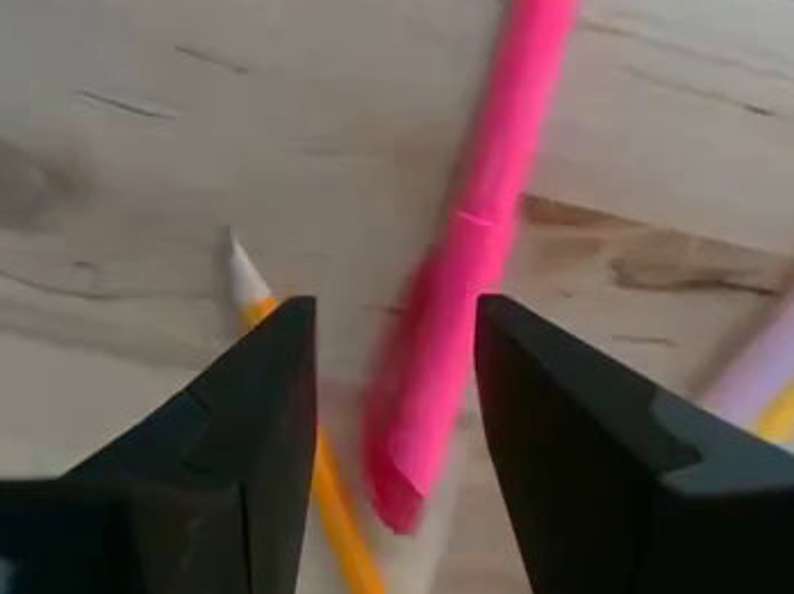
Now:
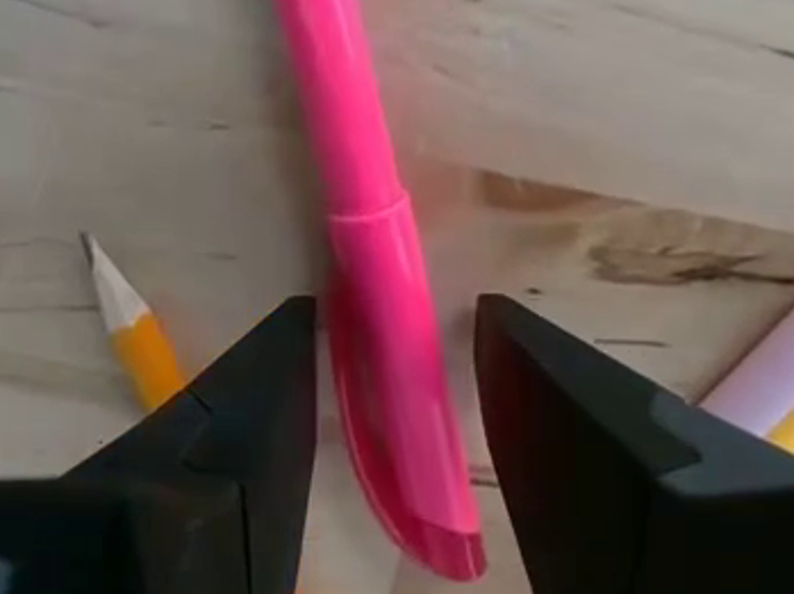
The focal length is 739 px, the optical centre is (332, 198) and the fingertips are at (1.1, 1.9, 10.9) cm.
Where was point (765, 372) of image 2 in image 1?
[750, 370]
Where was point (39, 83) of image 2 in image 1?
[191, 114]
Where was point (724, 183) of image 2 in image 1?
[715, 208]
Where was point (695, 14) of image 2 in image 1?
[688, 78]
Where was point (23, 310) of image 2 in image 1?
[157, 295]
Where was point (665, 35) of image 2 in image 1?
[665, 93]
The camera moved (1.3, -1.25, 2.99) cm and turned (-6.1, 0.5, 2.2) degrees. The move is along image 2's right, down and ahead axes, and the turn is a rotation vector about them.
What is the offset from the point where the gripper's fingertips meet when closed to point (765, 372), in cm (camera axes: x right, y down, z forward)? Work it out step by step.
In image 1: (750, 370)
Lens distortion: small
Without the rotation = (750, 370) rotated by (6.1, -0.5, -2.2) degrees = (739, 273)
Parallax in y = 273 - 372 = -99 px
Pixels from centre = 273 - 198 = 75 px
Depth = (focal length × move down - pixels from centre × move ahead) / parallax = (739 × (-1.25) - 75 × 2.99) / (-99) = (-923.75 - 224.25) / (-99) = -1148 / (-99) = 11.6 cm
Right of the camera = (x - centre x) × depth / focal length = (765 - 332) × 11.6 / 739 = 6.8 cm
Down from the camera = (y - centre y) × depth / focal length = (372 - 198) × 11.6 / 739 = 2.7 cm
Offset = (right, down, depth) - fingertips = (6.8, 2.7, 11.6) - (1.1, 1.9, 10.9) = (5.7, 0.8, 0.7) cm
Between the fingers? no
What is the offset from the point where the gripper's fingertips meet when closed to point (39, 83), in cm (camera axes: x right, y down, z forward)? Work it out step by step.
In image 1: (191, 114)
Lens distortion: small
Without the rotation = (191, 114) rotated by (6.1, -0.5, -2.2) degrees = (177, 39)
Parallax in x = 177 - 39 = 138 px
Pixels from centre = 177 - 332 = -155 px
Depth = (focal length × move right - pixels from centre × move ahead) / parallax = (739 × 1.3 - (-155) × 2.99) / 138 = (960.7 - (-463.45)) / 138 = 1424.15 / 138 = 10.3 cm
Right of the camera = (x - centre x) × depth / focal length = (39 - 332) × 10.3 / 739 = -4.1 cm
Down from the camera = (y - centre y) × depth / focal length = (83 - 198) × 10.3 / 739 = -1.6 cm
Offset = (right, down, depth) - fingertips = (-4.1, -1.6, 10.3) - (1.1, 1.9, 10.9) = (-5.2, -3.5, -0.6) cm
Between the fingers? no
